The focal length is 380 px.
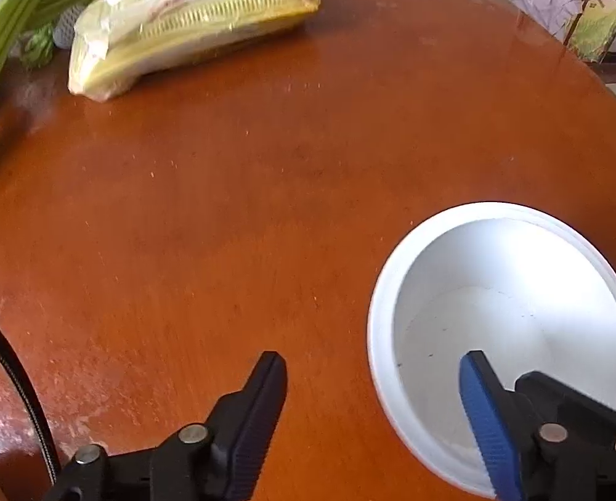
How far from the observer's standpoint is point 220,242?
193 mm

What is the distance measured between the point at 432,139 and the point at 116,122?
22.7 cm

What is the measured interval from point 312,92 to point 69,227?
0.184m

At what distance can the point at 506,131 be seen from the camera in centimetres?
22.7

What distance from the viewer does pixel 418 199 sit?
0.657 feet

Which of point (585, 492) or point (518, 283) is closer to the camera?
point (585, 492)

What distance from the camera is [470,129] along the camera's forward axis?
22.8cm

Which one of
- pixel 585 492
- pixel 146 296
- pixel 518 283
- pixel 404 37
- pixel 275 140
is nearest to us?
pixel 585 492

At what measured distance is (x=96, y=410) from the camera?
153 millimetres

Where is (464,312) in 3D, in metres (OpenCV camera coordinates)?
(0.069, 0.028, 0.157)

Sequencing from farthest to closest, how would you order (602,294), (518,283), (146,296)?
(146,296) → (518,283) → (602,294)

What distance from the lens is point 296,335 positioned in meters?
0.168

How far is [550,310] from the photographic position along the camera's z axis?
140mm

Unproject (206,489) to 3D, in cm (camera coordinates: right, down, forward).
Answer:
(-2.4, 4.9, 6.6)

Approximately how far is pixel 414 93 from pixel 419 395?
0.203 metres

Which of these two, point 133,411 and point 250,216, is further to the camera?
point 250,216

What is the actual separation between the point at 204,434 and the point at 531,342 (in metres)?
0.142

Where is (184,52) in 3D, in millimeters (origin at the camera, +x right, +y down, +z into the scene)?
(-99, -148, 249)

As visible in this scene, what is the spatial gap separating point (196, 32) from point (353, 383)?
10.06 inches

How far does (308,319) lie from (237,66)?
0.209m

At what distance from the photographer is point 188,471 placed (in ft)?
0.217

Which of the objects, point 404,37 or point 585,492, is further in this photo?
point 404,37

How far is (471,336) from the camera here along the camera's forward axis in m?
0.153
